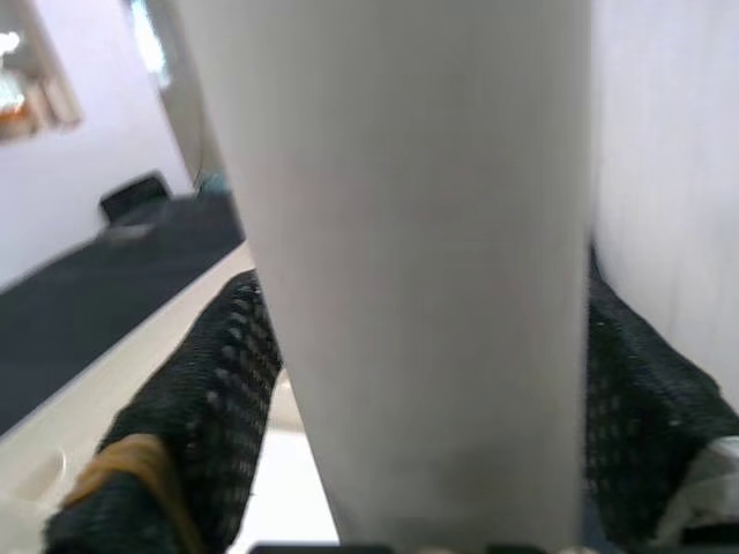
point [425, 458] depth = 0.061 m
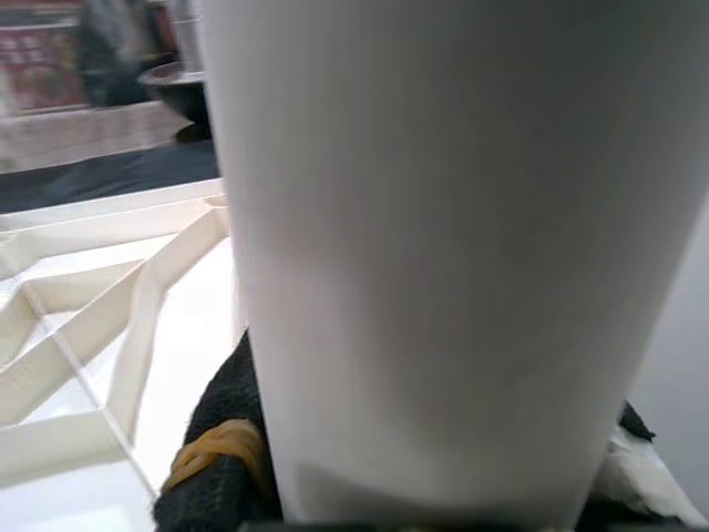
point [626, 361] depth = 0.062 m
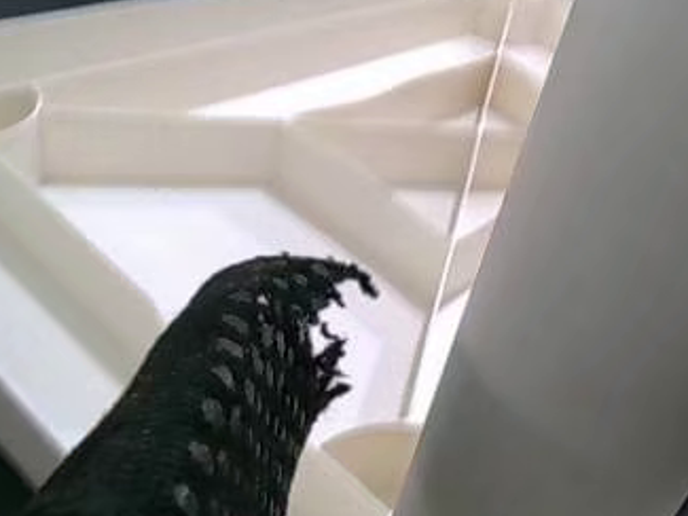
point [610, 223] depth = 0.076 m
